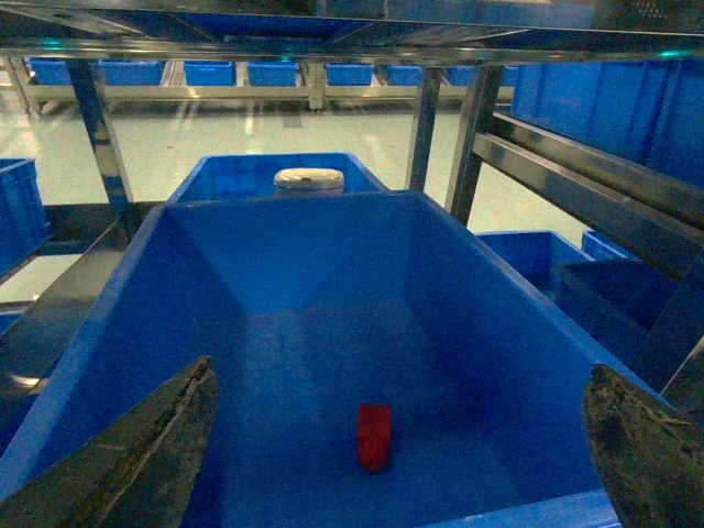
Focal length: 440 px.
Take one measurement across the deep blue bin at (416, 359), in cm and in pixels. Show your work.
True size: about 36.1 cm
Opposite edges: (62, 359), (614, 359)
Size in the image = 614 - 62 = 552 px
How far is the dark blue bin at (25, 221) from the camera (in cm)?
88.9
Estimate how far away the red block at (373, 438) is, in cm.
39.4
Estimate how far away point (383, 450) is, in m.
0.40
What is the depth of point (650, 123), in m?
0.67
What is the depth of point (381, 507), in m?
0.38
